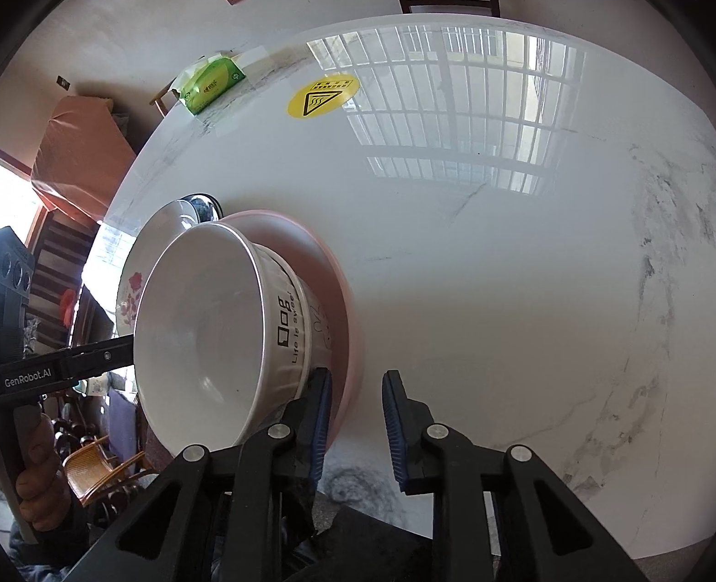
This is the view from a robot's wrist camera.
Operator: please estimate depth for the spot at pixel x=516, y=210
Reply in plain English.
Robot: Seen from the camera, the spot at pixel x=516, y=210 lies at a depth of 6.8 inches.
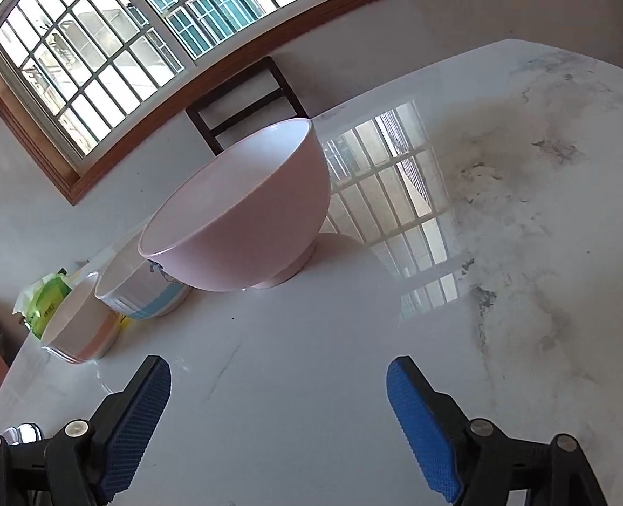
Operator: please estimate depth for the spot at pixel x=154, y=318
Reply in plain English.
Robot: Seen from the camera, the spot at pixel x=154, y=318 lies at a depth of 11.6 inches.
